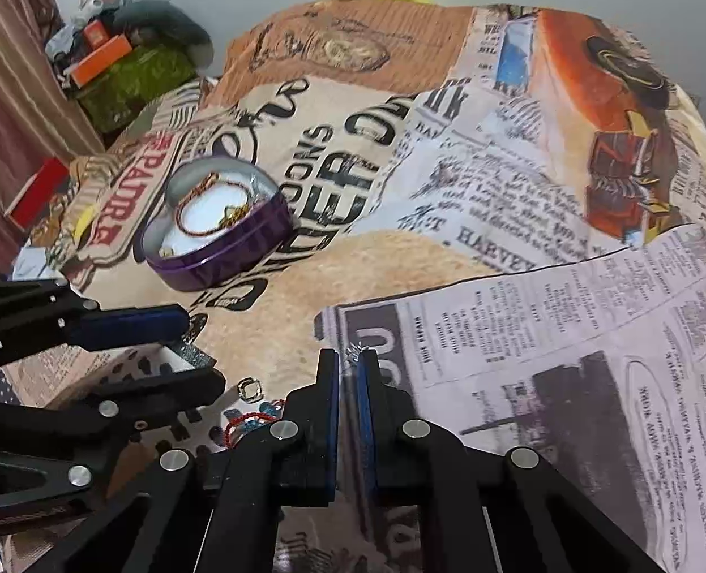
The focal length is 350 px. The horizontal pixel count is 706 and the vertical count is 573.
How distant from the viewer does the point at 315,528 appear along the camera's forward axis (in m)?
0.102

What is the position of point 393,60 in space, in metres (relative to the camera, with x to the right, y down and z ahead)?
(0.060, -0.322, 0.422)

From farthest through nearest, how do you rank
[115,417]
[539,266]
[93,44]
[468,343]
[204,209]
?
1. [93,44]
2. [204,209]
3. [539,266]
4. [468,343]
5. [115,417]

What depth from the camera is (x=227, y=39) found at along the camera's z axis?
1.235 metres

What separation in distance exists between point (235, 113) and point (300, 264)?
328mm

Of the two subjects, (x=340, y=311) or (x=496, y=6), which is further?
(x=496, y=6)

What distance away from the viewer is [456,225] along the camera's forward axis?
179 mm

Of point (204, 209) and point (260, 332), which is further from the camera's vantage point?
point (204, 209)

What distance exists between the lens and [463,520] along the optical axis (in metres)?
0.051

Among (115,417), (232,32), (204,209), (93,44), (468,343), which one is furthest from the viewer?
(232,32)

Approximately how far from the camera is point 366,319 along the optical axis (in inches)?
6.22

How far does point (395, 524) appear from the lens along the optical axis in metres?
0.102

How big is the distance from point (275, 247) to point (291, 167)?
7.1 cm

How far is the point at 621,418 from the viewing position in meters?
0.129

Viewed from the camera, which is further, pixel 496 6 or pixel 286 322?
pixel 496 6

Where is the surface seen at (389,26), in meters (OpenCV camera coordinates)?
(0.067, -0.443, 0.475)

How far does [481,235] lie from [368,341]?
8.6 cm

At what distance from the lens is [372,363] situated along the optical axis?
0.361 ft

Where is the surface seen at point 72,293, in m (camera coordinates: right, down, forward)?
(-0.133, 0.004, 0.127)

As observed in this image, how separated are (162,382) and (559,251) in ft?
0.694

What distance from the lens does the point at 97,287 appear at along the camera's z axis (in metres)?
0.217

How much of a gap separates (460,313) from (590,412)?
0.085 m

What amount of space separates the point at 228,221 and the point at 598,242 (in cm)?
24.2
